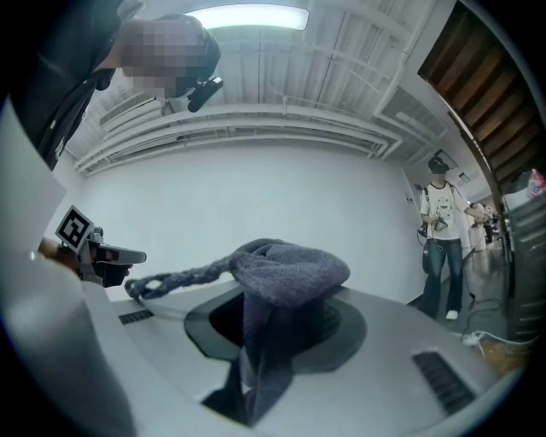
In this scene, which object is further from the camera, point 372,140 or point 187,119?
point 372,140

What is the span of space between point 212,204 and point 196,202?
18.9cm

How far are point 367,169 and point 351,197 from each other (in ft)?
2.070

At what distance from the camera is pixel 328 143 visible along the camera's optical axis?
161.3 cm

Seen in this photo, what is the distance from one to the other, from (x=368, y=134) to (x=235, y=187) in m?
1.794

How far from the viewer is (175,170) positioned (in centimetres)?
130.4

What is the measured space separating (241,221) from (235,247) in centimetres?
24.2

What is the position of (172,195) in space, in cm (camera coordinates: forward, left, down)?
(120.1, 118.6, -24.7)

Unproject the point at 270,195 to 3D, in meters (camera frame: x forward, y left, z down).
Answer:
(1.290, 0.080, -0.223)

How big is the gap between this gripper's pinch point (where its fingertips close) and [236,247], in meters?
1.073

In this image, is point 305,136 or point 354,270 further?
point 305,136

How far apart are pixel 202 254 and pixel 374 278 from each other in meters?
1.742

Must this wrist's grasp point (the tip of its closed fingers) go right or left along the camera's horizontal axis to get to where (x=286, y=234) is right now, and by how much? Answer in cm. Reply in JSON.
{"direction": "right", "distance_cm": 8.4}

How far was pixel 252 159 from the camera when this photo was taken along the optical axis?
1.418m

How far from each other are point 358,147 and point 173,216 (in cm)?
242.1

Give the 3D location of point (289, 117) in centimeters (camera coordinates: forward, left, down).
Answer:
(121.9, -13.0, -111.0)

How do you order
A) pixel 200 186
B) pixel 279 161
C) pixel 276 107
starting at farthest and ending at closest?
1. pixel 279 161
2. pixel 200 186
3. pixel 276 107

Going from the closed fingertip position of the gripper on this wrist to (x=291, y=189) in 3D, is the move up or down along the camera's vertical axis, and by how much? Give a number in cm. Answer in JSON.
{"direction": "up", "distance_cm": 33.8}

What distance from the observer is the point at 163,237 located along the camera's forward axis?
1.045 metres

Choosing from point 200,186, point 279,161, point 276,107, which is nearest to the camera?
point 276,107

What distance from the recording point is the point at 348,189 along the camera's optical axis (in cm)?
140.7

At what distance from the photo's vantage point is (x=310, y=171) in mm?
1435

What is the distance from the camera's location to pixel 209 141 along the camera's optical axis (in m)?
1.322

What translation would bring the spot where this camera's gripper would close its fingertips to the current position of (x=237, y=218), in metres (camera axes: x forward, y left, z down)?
(1.076, 0.375, -0.042)

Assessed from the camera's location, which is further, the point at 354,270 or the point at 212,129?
the point at 212,129

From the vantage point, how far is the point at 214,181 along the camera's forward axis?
1.291 meters

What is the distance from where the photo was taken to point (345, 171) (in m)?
1.490
